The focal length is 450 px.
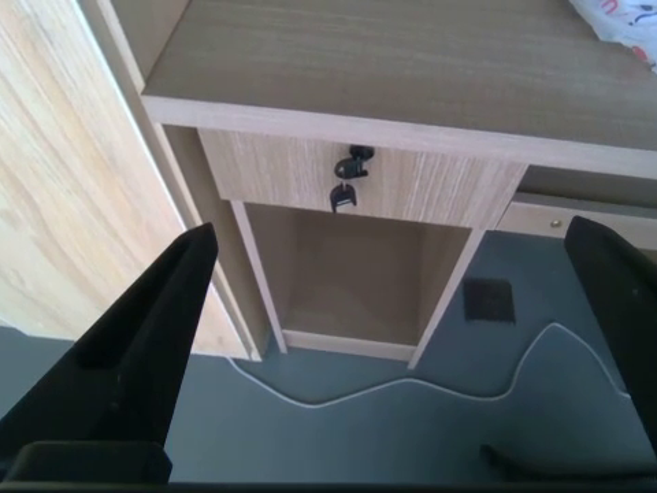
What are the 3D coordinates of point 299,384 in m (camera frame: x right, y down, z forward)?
(-0.060, 0.298, 0.959)

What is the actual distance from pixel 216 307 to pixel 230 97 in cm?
39.1

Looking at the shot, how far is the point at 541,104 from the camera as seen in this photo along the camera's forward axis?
357mm

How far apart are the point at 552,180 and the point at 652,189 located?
0.102 m

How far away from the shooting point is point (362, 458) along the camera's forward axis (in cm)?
88.7

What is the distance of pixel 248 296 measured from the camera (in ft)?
2.447

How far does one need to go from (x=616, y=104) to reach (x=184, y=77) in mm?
356

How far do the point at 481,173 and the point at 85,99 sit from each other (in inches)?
13.12

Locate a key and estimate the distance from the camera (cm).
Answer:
[348,191], 41.6 cm

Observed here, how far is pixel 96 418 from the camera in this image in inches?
2.94

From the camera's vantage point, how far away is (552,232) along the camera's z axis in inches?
18.39

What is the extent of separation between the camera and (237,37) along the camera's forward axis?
1.320 feet

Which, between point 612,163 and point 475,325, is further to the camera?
point 475,325

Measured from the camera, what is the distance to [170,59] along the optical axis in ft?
1.252

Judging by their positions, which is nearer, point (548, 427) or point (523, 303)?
point (548, 427)

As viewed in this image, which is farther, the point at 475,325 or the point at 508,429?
the point at 475,325

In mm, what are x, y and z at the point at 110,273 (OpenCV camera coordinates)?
(-294, 37, 616)

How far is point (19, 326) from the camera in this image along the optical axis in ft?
2.887
